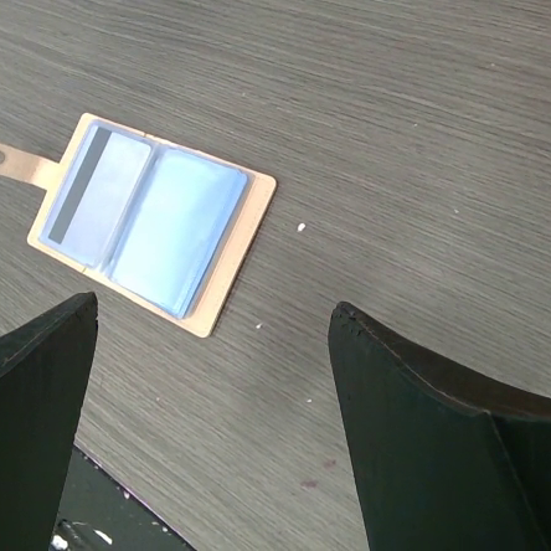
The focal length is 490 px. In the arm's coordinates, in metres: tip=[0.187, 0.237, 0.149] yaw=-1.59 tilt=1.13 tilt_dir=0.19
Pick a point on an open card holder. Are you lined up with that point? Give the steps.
Open card holder: pixel (149, 221)
Spot straight below the gripper: (308, 334)
Error right in the picture ≈ -0.095 m
Error up in the picture ≈ 0.070 m
Picture right, in the arm's axes = (cos(yaw), sin(yaw)) = (cos(-1.59), sin(-1.59)) = (-0.019, -1.000)
Picture up, in the arm's axes = (-sin(yaw), cos(yaw)) = (1.000, -0.019)
Move = error right × picture right + error up × picture up = -0.095 × (-0.019, -1.000) + 0.070 × (1.000, -0.019) = (0.072, 0.094) m
New position = tip + move = (0.187, 0.237) + (0.072, 0.094) = (0.259, 0.331) m
Length of the move = √(0.072² + 0.094²) = 0.118 m
Lined up (within 0.02 m)? 0.118 ≥ 0.02, so no
